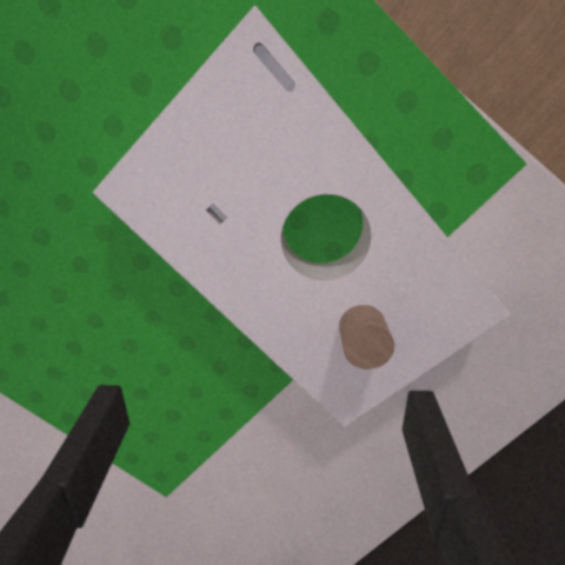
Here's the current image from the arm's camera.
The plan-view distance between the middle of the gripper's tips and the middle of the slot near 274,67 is 10.2 centimeters.
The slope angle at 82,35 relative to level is 0°.
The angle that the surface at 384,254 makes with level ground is 0°.
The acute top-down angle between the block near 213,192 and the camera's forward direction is 47°.
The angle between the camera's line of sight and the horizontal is 68°.
